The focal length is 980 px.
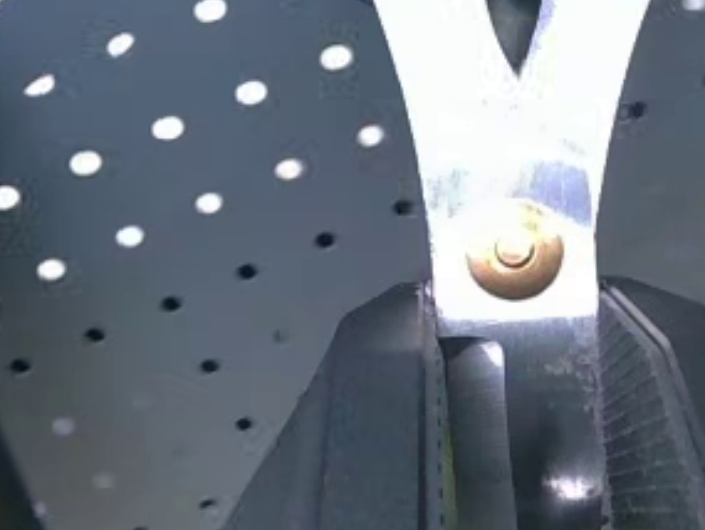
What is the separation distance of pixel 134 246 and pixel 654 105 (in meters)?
0.149

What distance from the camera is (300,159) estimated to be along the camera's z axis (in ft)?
0.870

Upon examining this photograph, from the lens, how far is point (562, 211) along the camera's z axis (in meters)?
0.096

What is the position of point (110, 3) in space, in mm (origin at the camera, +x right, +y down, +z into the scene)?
(-59, -64, 241)

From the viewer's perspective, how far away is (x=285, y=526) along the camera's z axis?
6.7cm

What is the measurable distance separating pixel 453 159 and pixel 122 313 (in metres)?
0.206

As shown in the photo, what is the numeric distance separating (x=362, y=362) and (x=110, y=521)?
10.67 inches

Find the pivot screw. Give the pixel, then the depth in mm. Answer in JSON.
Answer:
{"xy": [513, 258], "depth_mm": 96}

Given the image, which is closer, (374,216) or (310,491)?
(310,491)

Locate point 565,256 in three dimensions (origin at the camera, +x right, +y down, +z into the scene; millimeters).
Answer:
(21, -1, 96)

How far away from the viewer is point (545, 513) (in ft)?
0.330

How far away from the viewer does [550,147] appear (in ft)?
0.313

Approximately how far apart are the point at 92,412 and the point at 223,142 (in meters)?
0.099

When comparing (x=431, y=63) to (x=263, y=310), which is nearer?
(x=431, y=63)

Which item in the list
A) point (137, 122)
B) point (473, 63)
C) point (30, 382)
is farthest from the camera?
point (30, 382)

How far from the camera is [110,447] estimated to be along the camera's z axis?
313 millimetres

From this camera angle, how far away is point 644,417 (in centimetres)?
7.9

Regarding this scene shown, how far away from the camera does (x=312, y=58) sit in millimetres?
251
